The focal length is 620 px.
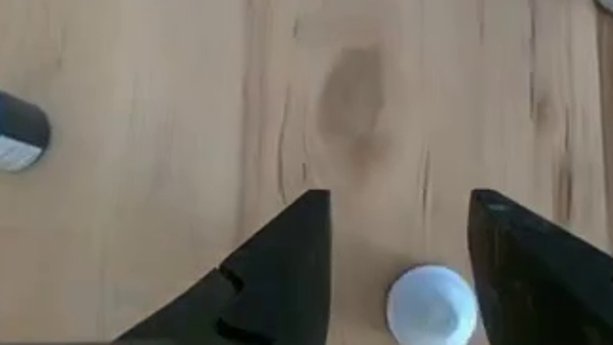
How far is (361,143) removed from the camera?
0.162 meters

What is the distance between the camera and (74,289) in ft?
0.537

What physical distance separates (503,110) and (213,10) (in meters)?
0.084

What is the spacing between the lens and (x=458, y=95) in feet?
0.528

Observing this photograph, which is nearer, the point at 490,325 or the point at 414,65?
the point at 490,325

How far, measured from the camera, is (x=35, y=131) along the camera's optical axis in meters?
0.162

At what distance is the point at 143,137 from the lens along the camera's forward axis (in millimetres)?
167

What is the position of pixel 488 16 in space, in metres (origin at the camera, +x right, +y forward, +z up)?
(0.050, 0.163, 0.043)

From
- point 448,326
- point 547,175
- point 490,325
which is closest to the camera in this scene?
point 490,325

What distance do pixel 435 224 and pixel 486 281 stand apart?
63mm

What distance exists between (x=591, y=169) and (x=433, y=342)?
0.209ft

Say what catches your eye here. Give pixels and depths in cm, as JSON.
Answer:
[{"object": "white-capped food coloring bottle", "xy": [431, 308], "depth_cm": 13.1}]

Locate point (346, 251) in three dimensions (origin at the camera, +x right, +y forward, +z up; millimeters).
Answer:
(10, 158, -20)

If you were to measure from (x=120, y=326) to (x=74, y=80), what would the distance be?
6.6cm

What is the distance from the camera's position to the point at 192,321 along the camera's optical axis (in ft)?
0.213

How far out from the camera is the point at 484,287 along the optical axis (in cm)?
9.5

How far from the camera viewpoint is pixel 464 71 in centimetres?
16.2

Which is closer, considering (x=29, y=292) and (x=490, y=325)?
(x=490, y=325)
